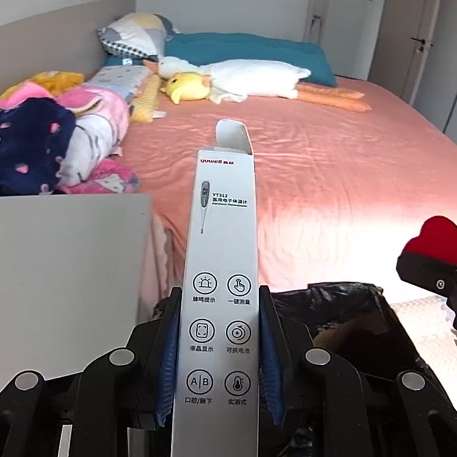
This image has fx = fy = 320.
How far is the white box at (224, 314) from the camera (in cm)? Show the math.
Physical span ≈ 2.6 cm
Opposite edges: (179, 314), (258, 315)
Span in pixels = √((258 − 179)² + (315 − 314)²) = 79 px
Depth = focal length × physical span ÷ span in pixels = 320 × 2.6 ÷ 79 = 10.5 cm
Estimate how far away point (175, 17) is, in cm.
226.0
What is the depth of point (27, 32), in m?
0.701
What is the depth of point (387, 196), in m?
0.914
